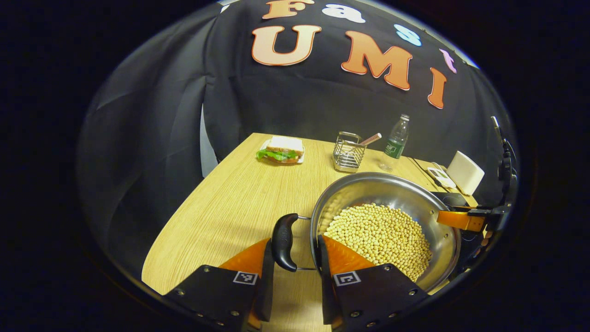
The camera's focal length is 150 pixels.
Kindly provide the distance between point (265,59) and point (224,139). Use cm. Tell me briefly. My estimate is 50.8 cm.
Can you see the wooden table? yes
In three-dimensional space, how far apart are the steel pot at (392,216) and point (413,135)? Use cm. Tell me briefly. My estimate is 68.5 cm.
